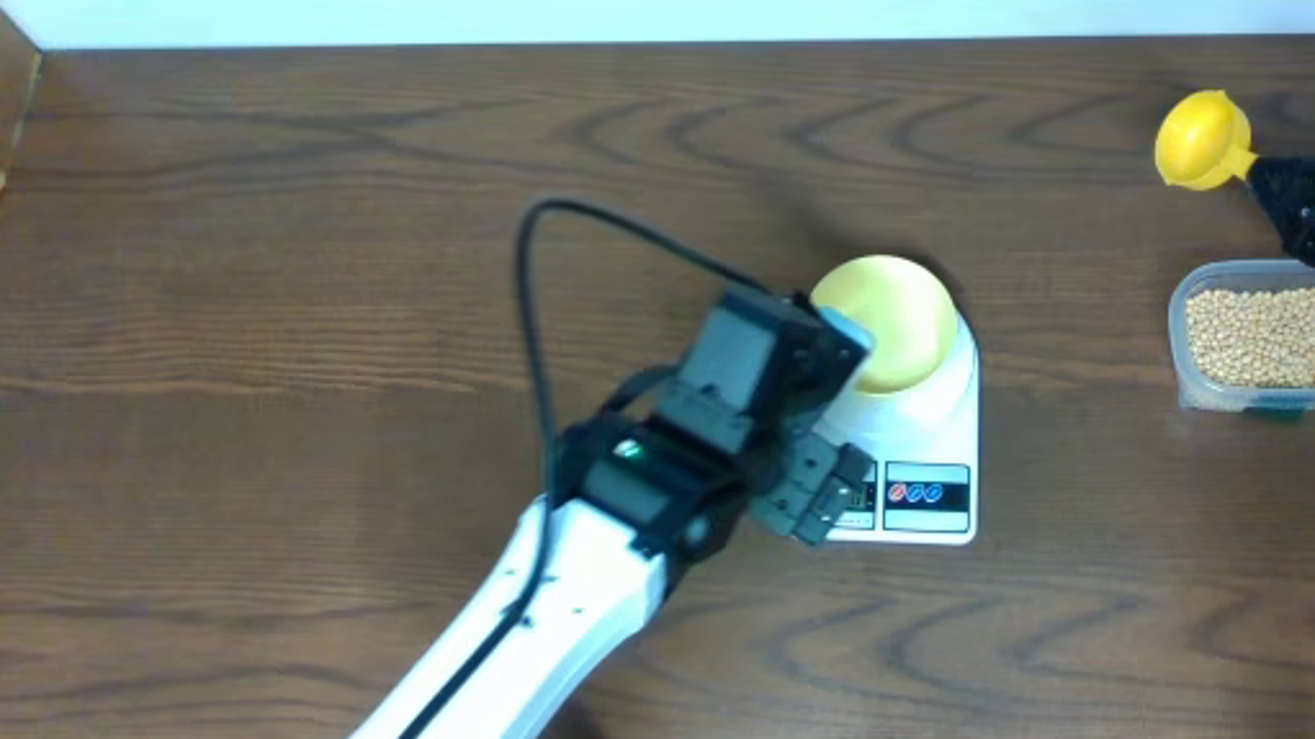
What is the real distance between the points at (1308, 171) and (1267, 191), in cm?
3.0
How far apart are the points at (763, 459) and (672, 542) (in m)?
0.133
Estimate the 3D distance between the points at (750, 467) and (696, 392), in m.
0.057
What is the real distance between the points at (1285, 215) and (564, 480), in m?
0.492
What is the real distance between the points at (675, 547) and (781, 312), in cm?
12.8
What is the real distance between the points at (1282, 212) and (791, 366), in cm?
36.2
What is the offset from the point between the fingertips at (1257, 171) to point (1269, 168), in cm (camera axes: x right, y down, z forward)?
0.4, 0.1, -1.2
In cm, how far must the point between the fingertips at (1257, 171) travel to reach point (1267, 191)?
2.2
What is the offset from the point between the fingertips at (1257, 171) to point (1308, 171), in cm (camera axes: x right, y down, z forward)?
1.8, 0.9, -3.8
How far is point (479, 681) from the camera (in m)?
0.456
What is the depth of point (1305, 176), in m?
0.742
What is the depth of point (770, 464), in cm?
64.6
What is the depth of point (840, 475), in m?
0.718
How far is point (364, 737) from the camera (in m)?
0.438
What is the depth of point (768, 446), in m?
0.645
